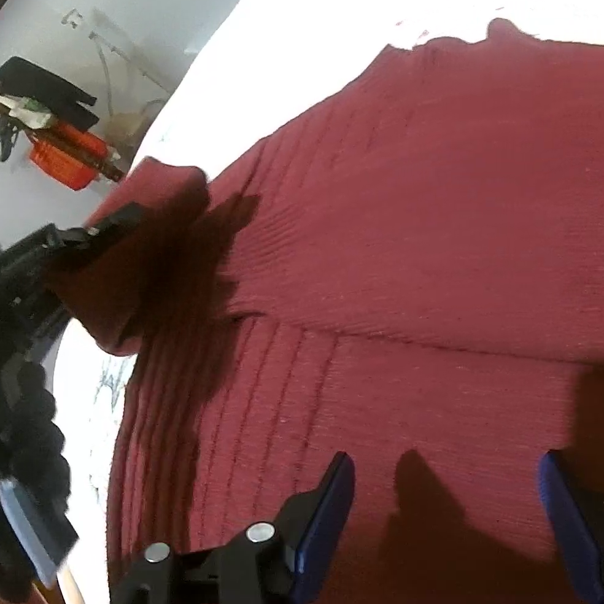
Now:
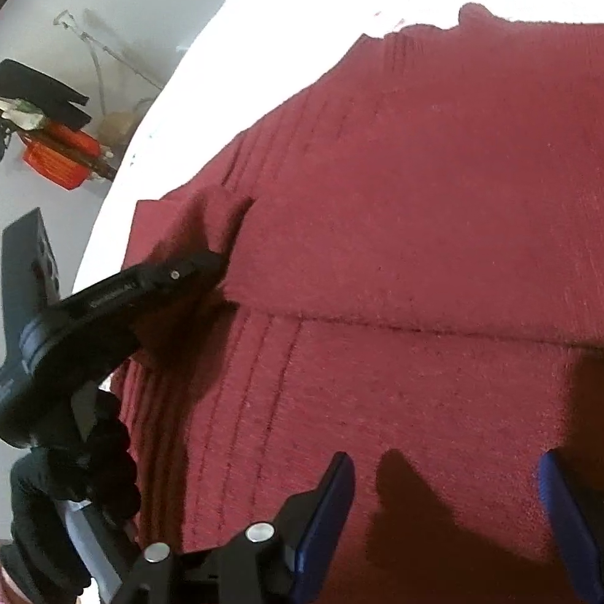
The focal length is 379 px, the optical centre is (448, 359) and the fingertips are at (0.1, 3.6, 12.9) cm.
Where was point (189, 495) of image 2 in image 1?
[195, 498]
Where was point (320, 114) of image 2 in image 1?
[348, 124]
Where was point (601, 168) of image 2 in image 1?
out of view
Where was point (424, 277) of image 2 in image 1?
[451, 292]
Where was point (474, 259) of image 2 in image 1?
[504, 276]
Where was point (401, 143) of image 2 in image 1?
[435, 157]
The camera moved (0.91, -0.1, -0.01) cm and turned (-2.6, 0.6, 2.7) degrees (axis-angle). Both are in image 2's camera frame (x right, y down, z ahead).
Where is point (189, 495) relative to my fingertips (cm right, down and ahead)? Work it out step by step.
Match in image 1: (195, 498)
Lens distortion: too large to triangulate
Depth by eye ≈ 17.3 cm
Right of the camera ≈ -15.1 cm
Down from the camera ≈ 7.9 cm
Offset = (right, down, depth) - fingertips = (-15.1, 7.9, 17.3) - (0.1, 3.6, 12.9) = (-15.2, 4.3, 4.4) cm
Would the fingertips close on that exact spot? no
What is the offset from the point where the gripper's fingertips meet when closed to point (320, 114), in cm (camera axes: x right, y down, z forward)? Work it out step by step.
Match in image 1: (348, 124)
Lens distortion: too large to triangulate
Depth by eye ≈ 22.6 cm
Right of the camera ≈ -9.5 cm
Down from the camera ≈ -18.2 cm
Offset = (right, down, depth) - fingertips = (-9.5, -18.2, 22.6) - (0.1, 3.6, 12.9) = (-9.6, -21.8, 9.7) cm
Would the fingertips close on that exact spot? no
